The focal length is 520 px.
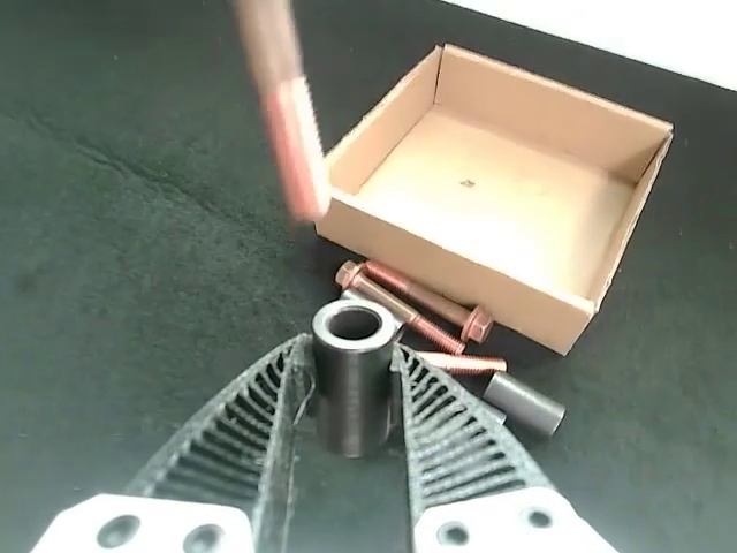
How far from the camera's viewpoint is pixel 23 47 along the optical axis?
16.92 inches

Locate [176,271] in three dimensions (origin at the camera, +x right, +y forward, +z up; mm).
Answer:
(-104, 292, -1)

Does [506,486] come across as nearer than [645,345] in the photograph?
Yes

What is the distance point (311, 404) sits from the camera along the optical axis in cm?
12.9

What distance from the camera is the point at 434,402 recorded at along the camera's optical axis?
10.6cm

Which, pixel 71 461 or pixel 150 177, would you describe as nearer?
pixel 71 461

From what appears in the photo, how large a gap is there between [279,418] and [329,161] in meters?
0.215

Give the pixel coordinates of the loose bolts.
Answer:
(393, 302)

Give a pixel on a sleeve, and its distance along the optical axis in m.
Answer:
[524, 403], 0.226 m

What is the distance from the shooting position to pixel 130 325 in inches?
10.62

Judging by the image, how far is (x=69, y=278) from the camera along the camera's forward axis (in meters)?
0.287

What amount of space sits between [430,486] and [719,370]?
23.7cm

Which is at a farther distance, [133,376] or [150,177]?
[150,177]

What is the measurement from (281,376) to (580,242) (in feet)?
0.780

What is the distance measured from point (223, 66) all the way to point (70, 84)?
4.52 inches

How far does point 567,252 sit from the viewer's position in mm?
295

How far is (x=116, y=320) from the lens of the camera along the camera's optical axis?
0.272m

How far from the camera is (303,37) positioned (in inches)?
17.42

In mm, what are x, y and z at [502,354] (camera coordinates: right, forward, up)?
(69, 261, -43)
